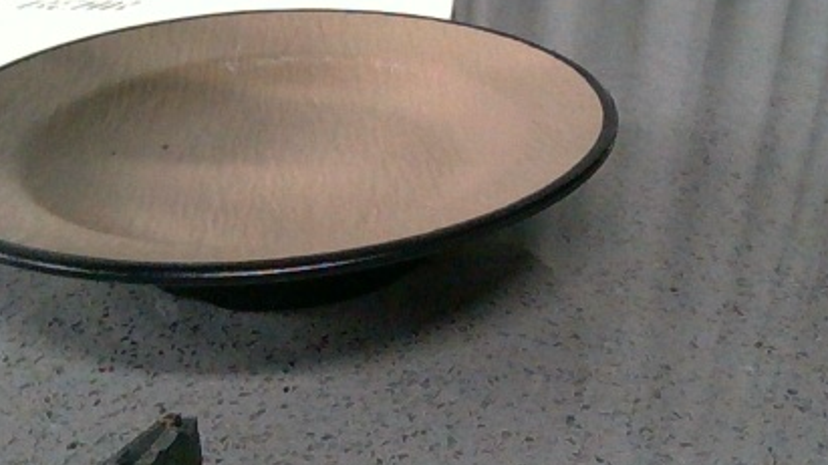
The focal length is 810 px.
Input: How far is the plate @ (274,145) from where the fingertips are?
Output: 23.4 cm
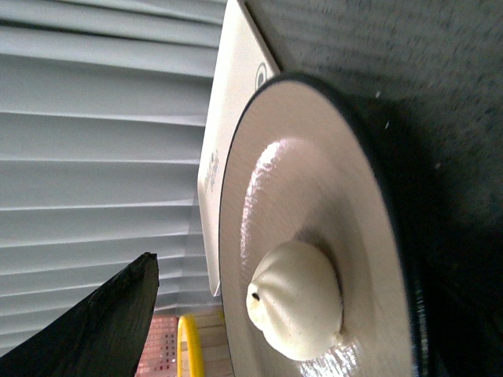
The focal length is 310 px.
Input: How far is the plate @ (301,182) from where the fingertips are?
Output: 9.5 cm
